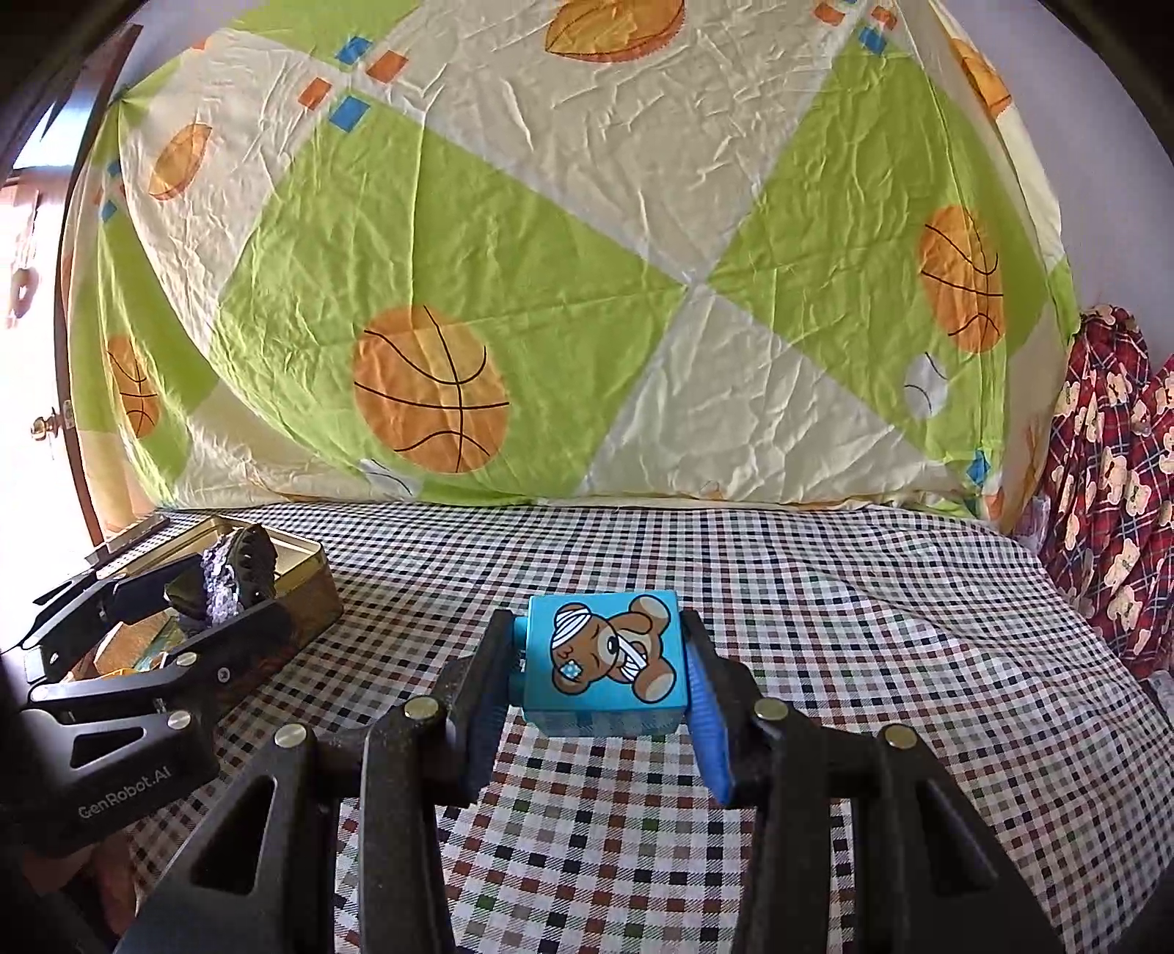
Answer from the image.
Q: Is it the checked cloth at (870, 617) or the blue toy block at (605, 657) that's farther from the camera?
A: checked cloth
Q: narrower than 0.07m, the blue toy block at (605, 657)?
A: yes
